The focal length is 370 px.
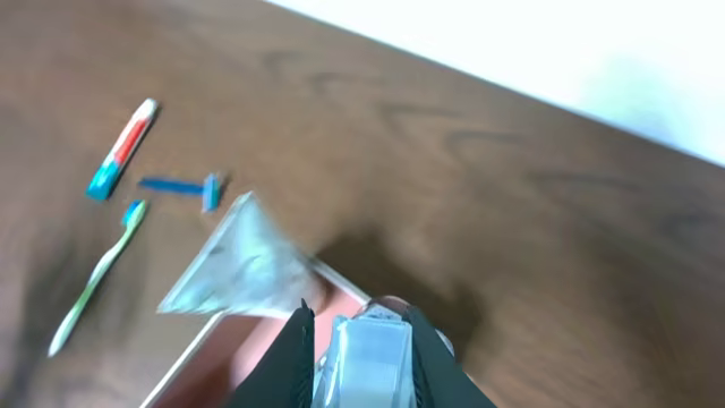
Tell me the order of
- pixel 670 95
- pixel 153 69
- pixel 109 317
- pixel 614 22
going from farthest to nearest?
1. pixel 153 69
2. pixel 109 317
3. pixel 670 95
4. pixel 614 22

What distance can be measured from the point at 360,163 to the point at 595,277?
0.277 m

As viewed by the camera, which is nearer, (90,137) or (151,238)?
(151,238)

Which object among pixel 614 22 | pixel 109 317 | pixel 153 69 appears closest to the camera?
pixel 614 22

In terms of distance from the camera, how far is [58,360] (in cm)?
40.2

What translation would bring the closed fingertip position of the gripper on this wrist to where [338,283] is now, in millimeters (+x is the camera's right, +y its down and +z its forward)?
(-18, 38, 233)

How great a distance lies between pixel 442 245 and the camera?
15.64 inches

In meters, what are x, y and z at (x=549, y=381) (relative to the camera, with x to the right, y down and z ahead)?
(0.176, 0.165, 0.336)

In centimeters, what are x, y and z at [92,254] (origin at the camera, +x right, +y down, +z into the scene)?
(-32.7, 6.4, 44.6)

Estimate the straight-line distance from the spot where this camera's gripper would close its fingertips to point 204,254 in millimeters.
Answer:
144

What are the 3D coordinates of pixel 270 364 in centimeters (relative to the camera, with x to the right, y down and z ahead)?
(-1.7, 3.1, 7.0)

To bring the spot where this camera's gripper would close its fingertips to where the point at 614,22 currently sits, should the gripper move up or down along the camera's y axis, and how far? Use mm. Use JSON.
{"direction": "up", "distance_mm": 195}

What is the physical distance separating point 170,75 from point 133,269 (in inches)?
11.50

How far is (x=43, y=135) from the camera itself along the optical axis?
532 mm

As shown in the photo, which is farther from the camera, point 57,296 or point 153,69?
point 153,69

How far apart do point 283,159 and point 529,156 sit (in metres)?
0.294

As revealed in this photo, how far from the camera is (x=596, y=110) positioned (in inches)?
16.37

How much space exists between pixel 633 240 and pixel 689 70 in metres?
0.165

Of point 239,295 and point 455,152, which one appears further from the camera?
point 455,152

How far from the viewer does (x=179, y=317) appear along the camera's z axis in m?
0.403

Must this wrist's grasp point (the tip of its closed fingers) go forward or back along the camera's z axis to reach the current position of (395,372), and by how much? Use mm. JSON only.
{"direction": "back", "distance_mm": 19}

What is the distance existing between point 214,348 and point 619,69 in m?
0.474

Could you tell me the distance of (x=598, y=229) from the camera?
1.255 feet

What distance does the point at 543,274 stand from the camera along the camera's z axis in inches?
14.66

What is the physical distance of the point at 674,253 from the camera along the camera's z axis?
36.4 cm

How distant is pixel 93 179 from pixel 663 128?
0.677 meters

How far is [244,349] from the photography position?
1.250ft
